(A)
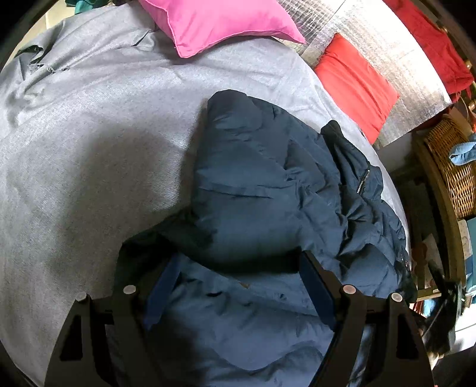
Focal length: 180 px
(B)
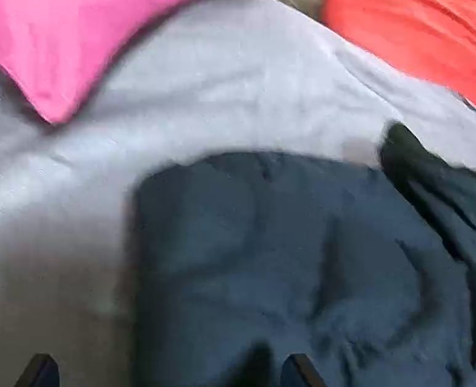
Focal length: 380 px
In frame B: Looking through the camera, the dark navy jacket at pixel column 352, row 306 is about 0.151 m away.
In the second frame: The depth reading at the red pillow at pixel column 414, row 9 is 0.591 m.
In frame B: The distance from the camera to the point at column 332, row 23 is 0.602 m.
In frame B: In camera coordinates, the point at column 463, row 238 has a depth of 0.232 m.
